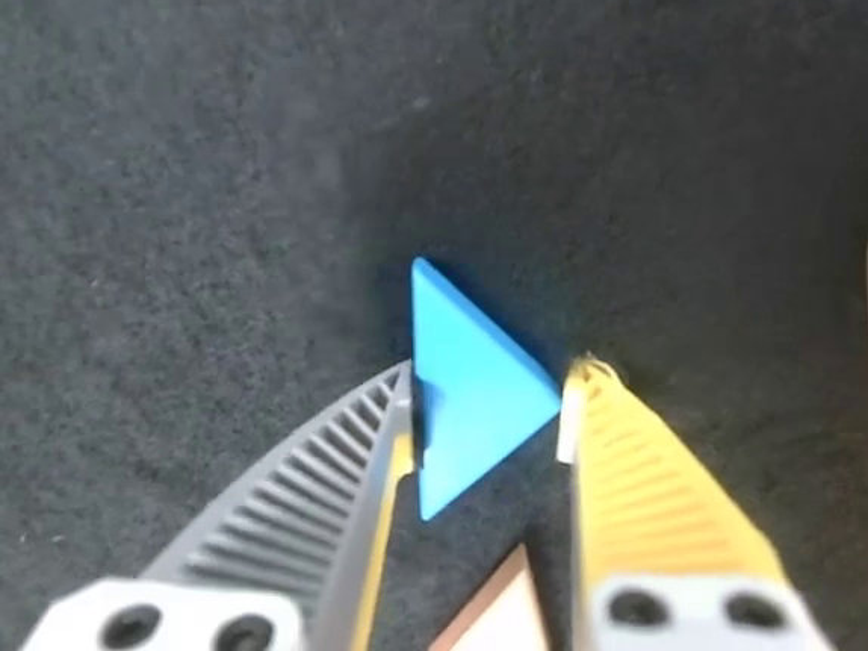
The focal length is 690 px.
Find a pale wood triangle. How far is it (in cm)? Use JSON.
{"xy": [496, 610], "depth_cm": 12.1}
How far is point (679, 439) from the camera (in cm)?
11.1
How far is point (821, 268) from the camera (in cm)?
10.0
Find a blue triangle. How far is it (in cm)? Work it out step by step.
Position in the image: (468, 394)
Edge pixels: (417, 389), (551, 382)
Size in pixels = sqrt((551 - 417)^2 + (389 - 382)^2) = 134 px
Real size: about 2.1 cm
Distance = focal length * real size / size in pixels = 690 * 2.1 / 134 = 10.8 cm
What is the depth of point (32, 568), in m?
0.12
